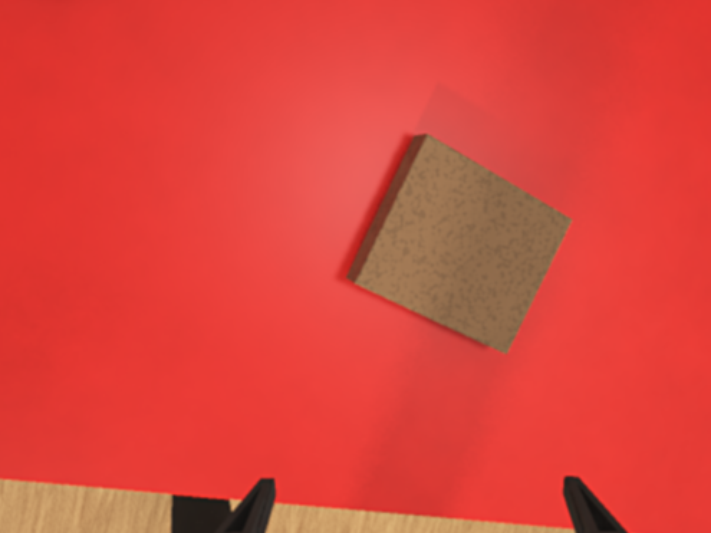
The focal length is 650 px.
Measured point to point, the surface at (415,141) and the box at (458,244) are 7.4 centimeters apart.
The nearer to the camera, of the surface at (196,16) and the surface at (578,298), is the surface at (196,16).
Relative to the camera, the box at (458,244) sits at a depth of 43.3 centimeters.
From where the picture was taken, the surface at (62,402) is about 40.6 centimeters away.
